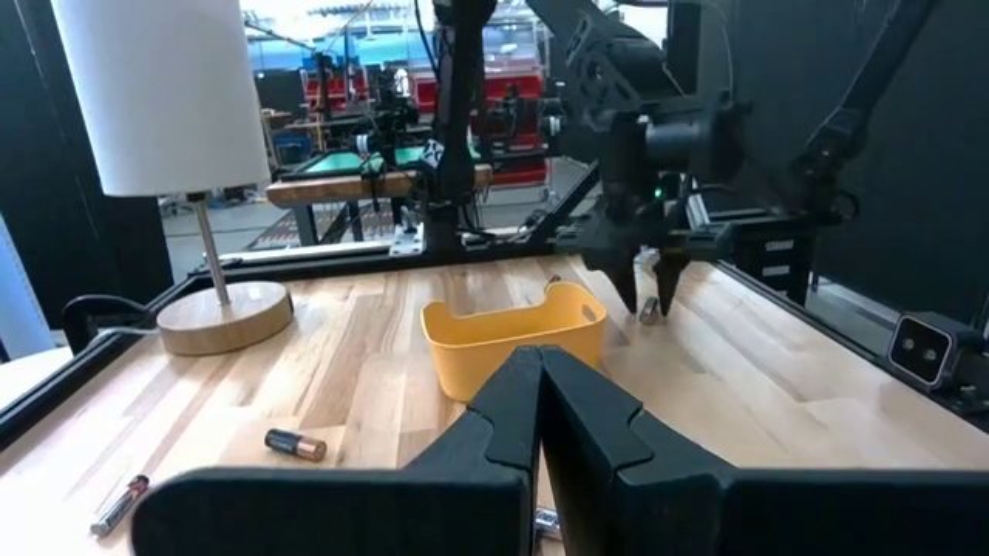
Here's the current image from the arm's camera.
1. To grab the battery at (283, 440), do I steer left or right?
left
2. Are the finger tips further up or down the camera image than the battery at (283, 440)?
up
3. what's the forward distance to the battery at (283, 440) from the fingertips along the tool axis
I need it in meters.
0.211
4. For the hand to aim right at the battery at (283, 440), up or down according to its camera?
down
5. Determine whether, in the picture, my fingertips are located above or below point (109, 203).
below
